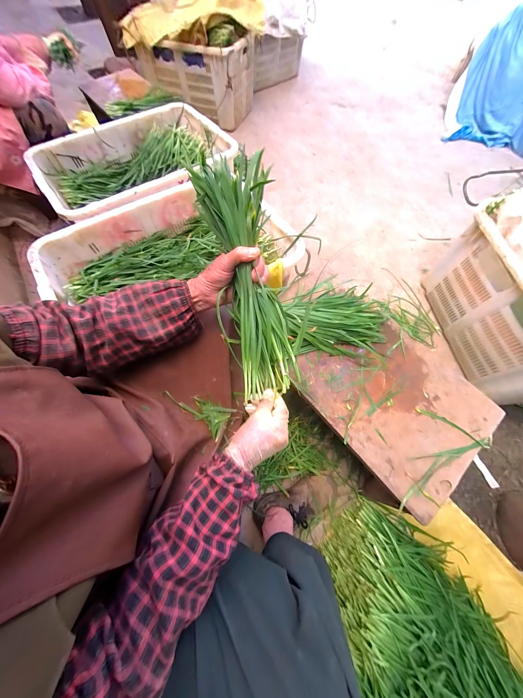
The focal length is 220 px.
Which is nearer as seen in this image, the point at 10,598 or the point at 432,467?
the point at 10,598

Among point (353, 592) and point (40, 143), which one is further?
point (40, 143)

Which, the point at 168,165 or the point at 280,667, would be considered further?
the point at 168,165

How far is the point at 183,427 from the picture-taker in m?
0.42

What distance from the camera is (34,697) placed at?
136 millimetres

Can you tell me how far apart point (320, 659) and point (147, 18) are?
216.3 cm

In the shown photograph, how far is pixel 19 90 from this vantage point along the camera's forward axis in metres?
0.72

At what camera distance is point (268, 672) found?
25.2cm

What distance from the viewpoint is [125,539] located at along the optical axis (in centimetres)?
23.8

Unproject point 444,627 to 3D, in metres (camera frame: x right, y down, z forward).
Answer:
(0.395, 0.602, 0.476)

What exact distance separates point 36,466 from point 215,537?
22.6cm

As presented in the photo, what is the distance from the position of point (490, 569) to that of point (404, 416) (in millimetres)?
595

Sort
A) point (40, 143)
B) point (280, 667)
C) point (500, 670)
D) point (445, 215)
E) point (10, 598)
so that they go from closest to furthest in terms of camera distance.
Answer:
point (10, 598), point (280, 667), point (500, 670), point (40, 143), point (445, 215)

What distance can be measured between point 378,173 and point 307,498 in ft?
5.87

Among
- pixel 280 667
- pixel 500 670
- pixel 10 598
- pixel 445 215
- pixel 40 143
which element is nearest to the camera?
pixel 10 598

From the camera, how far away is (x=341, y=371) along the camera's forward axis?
586 millimetres

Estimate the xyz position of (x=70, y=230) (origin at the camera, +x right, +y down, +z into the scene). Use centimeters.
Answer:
(-55.9, -34.4, 64.3)

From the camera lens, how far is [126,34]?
3.697 feet

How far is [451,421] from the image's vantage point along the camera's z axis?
53.4 centimetres

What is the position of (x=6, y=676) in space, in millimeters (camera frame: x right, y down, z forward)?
(-153, 197, 132)

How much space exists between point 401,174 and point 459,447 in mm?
1624

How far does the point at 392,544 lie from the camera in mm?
580

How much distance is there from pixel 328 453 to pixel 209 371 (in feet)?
1.74
